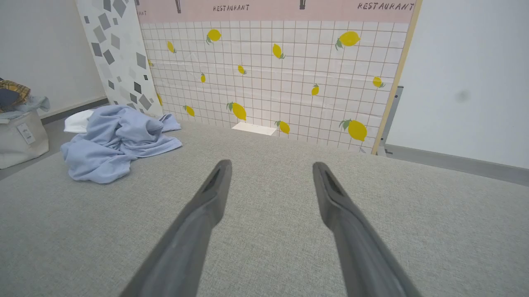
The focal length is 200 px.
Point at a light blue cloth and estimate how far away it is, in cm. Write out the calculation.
Location: (124, 137)
Endpoints: (102, 107), (130, 161)
Span in the image = sqrt((130 - 102)**2 + (161 - 107)**2) = 61 px
True span ~ 11.8 cm
Distance from the camera = focal length * true span / span in the image = 200 * 11.8 / 61 = 38.7 cm
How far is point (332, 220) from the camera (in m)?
0.080
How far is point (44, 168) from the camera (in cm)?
38.5
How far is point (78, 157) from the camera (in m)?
0.326
